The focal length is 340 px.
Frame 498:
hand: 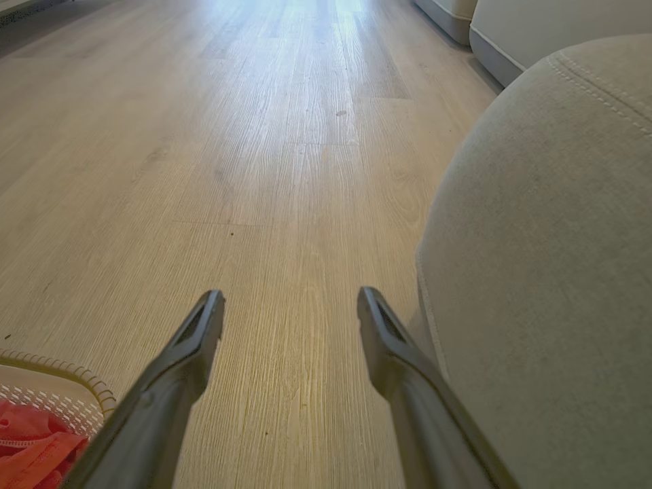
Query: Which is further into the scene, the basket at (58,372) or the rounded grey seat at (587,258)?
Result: the basket
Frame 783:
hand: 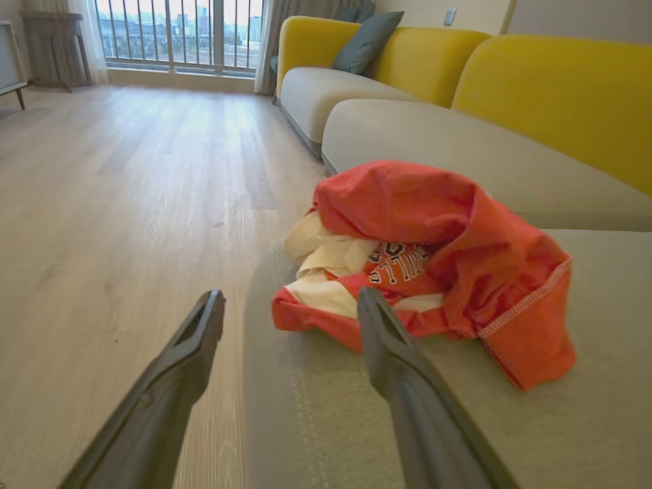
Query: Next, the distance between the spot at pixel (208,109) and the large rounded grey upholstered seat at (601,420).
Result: 283.8 centimetres
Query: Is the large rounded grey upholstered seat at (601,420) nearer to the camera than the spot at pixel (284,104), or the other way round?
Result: the large rounded grey upholstered seat at (601,420)
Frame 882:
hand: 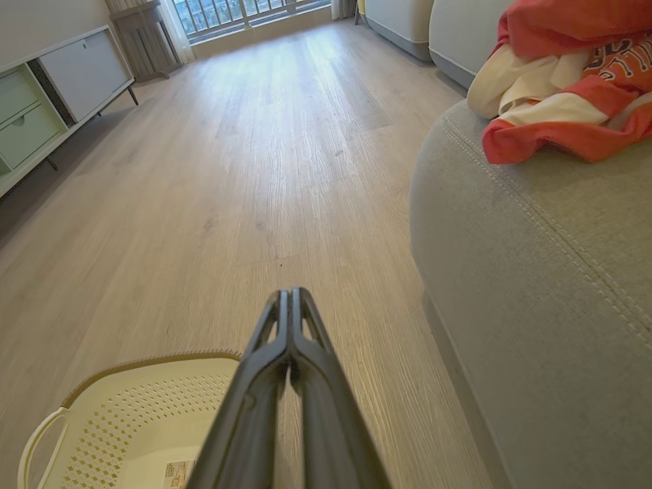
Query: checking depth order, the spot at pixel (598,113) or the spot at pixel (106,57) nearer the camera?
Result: the spot at pixel (598,113)
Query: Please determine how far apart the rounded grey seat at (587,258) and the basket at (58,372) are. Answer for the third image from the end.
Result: 35.8 centimetres
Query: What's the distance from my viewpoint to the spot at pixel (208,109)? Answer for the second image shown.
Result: 256.5 centimetres
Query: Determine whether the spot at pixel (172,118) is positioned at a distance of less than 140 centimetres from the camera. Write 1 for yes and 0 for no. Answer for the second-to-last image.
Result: 0
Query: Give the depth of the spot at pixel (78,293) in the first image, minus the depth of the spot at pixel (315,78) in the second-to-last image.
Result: -147.0 centimetres
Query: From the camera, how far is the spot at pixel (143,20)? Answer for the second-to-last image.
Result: 300.0 centimetres
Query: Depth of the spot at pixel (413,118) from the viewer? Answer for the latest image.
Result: 124.2 centimetres
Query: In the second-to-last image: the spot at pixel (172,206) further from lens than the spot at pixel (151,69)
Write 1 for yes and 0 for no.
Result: 0
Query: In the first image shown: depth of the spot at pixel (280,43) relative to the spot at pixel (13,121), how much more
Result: 58.5 centimetres
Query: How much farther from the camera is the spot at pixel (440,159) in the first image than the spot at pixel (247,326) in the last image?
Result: 12.0 centimetres
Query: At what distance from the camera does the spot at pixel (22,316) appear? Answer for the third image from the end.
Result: 42.4 centimetres
